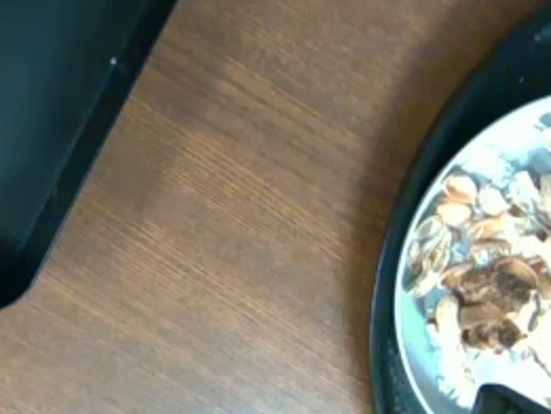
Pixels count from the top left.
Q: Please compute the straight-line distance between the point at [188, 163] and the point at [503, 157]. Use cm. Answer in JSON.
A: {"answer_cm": 14.7}
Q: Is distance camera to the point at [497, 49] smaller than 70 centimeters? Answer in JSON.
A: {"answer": true}
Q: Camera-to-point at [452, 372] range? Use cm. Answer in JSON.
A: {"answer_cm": 34.5}
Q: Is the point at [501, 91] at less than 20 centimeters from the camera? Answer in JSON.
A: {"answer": false}
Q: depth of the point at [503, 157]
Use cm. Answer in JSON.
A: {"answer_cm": 34.4}
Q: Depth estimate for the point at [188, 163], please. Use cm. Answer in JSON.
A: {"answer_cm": 31.2}
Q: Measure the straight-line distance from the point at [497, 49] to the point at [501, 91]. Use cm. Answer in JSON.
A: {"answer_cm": 2.1}
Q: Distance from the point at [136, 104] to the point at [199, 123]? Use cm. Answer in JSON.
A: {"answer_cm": 3.0}
